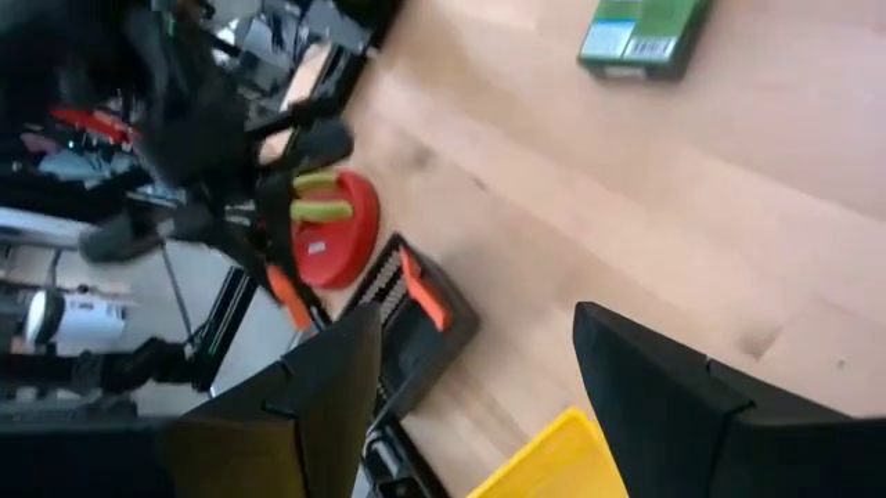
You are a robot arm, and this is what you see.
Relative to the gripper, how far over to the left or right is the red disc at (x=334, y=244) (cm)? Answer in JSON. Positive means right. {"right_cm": -13.4}
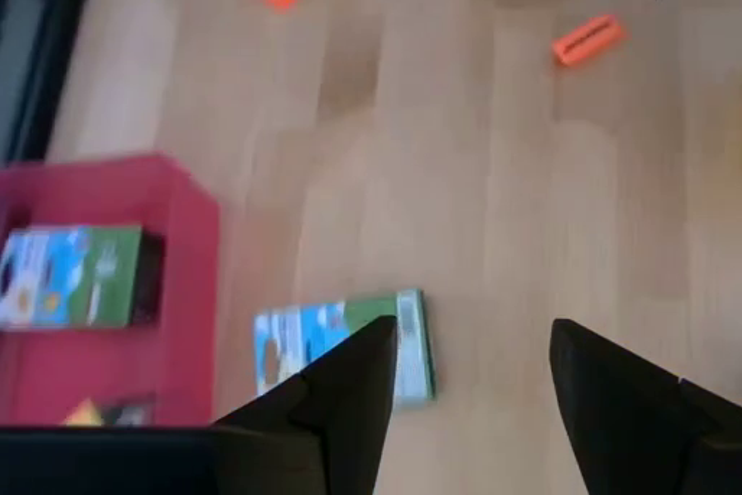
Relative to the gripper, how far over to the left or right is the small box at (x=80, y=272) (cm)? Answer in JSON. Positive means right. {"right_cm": -26.9}
